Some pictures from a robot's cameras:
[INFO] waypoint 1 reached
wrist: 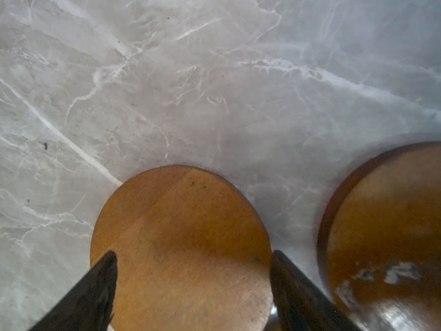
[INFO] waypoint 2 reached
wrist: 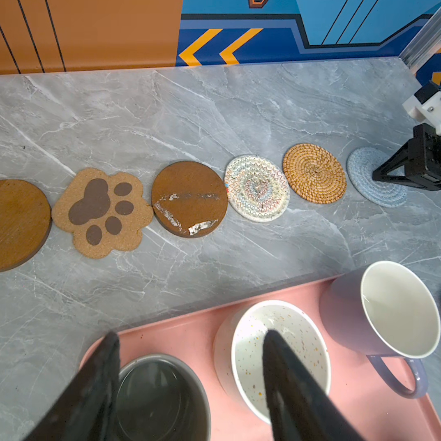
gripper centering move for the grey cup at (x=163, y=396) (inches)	1.1 to the left and 8.6 down
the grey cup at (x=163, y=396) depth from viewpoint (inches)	11.2
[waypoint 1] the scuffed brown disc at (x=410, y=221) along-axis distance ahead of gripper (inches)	0.2
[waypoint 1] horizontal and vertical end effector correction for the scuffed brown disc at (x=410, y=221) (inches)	3.9 to the right and 0.7 up
